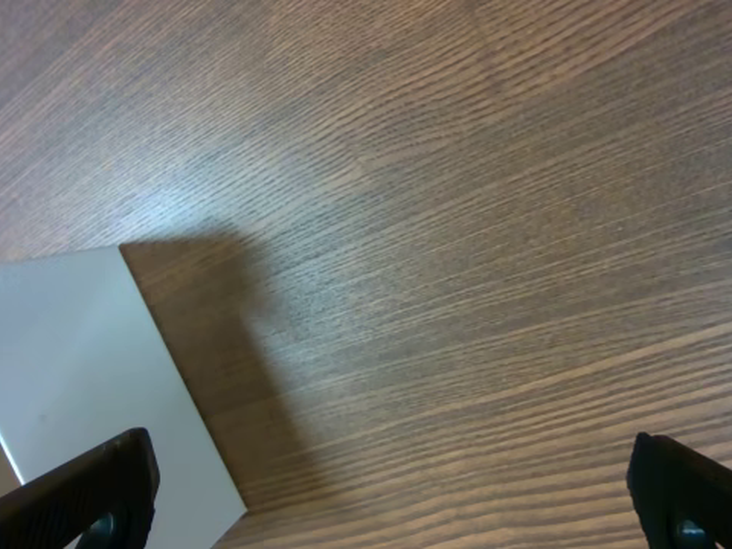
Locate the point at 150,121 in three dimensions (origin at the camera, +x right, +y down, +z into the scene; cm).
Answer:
(-12.2, -8.7, 29.1)

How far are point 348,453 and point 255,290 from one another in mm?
106

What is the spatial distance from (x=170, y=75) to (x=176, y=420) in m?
0.197

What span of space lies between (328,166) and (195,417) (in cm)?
17.8

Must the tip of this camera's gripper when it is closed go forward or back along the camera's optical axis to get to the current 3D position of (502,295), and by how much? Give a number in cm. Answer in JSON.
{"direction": "forward", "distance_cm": 13.5}

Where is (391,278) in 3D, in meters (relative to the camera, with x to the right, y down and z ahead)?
(0.013, 0.002, 0.251)

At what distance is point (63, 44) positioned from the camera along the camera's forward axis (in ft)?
1.002

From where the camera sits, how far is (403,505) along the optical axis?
0.273 m

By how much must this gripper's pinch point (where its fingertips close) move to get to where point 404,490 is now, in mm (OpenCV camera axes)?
(14, 84, 176)

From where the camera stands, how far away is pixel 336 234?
25.8 centimetres

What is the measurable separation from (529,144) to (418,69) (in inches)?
2.44

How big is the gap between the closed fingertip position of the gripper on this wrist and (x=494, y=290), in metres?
0.149

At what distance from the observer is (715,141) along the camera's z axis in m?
0.184

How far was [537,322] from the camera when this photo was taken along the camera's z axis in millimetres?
225

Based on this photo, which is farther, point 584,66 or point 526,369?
point 526,369

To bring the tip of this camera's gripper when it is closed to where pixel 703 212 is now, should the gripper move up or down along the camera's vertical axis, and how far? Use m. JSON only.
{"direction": "up", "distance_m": 0.060}

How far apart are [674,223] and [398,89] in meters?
0.135

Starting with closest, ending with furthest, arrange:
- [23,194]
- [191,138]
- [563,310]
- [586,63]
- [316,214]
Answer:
[586,63] < [563,310] < [316,214] < [191,138] < [23,194]

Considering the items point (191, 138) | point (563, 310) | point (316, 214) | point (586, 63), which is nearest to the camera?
point (586, 63)

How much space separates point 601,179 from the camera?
0.203 metres

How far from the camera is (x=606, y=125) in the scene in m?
0.199

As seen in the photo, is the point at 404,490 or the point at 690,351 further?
the point at 404,490

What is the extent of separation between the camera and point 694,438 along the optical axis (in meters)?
0.207

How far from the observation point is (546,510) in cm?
24.0

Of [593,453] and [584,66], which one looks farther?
[593,453]

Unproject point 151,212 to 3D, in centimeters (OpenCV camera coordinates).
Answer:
(-12.6, -3.7, 30.3)

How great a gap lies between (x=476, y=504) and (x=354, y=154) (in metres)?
0.191
